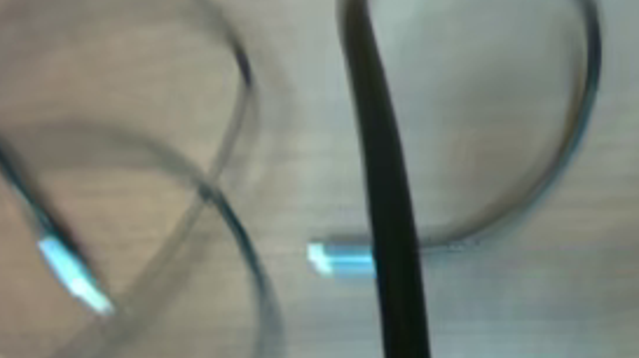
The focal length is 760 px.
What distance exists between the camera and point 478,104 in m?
0.312

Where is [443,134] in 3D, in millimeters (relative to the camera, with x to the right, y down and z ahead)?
(53, -19, 317)

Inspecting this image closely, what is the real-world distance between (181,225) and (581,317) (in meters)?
0.179

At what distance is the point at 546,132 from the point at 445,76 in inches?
1.89

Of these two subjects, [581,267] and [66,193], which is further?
[66,193]

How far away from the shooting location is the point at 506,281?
1.043 feet

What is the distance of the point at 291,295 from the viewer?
1.111ft

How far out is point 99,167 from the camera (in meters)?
0.349

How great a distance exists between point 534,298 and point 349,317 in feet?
0.267

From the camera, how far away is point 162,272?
349 millimetres

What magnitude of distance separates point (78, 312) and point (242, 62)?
136mm

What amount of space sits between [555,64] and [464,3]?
45 millimetres

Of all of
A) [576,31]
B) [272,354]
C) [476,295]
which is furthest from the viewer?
[272,354]

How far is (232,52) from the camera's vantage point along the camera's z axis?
331mm

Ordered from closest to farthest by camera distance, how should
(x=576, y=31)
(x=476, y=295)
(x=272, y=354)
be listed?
(x=576, y=31), (x=476, y=295), (x=272, y=354)

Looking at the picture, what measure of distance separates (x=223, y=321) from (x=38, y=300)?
85 millimetres

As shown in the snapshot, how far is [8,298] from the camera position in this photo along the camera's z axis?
1.201 feet

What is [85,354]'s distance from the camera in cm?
36.2

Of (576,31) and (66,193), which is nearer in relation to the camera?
(576,31)

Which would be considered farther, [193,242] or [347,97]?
[193,242]

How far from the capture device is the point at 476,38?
309 millimetres

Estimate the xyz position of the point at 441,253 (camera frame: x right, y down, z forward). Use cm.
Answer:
(5.3, 3.2, 32.3)

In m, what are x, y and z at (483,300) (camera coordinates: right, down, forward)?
(0.071, 0.053, 0.321)
